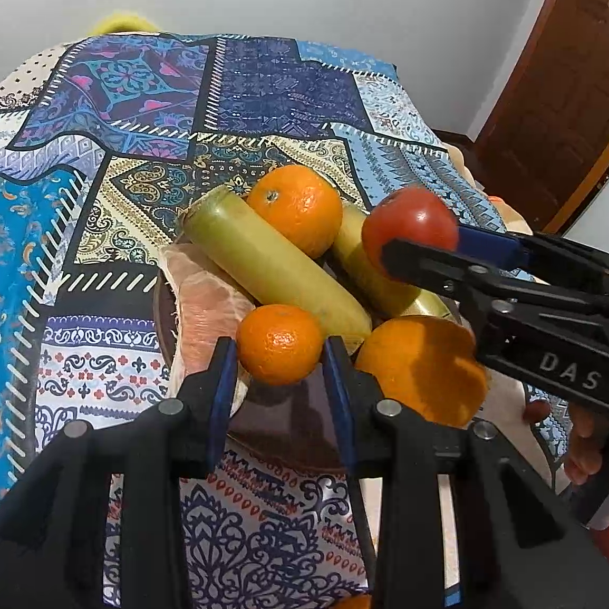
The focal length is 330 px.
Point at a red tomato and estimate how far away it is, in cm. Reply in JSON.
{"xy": [411, 221], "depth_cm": 13.9}
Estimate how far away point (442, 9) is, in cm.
105.5
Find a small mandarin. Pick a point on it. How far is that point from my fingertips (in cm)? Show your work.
Where the fingertips would meet: pixel (282, 348), depth ≈ 13.1 cm
Small mandarin: pixel (278, 342), depth ≈ 11.1 cm
Ahead = object depth - fingertip depth = 11.1 - 13.1 = -2.0 cm
Right of the fingertips ≈ -0.1 cm
Down from the fingertips ≈ -0.7 cm
Straight-line distance = sqrt(ahead^2 + right^2 + down^2) = sqrt((-2.0)^2 + (-0.1)^2 + (-0.7)^2) = 2.1 cm
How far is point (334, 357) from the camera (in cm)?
10.4
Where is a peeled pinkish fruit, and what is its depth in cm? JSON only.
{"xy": [205, 308], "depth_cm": 14.8}
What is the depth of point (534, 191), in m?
1.457
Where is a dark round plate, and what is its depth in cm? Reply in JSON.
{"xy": [281, 429], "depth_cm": 13.8}
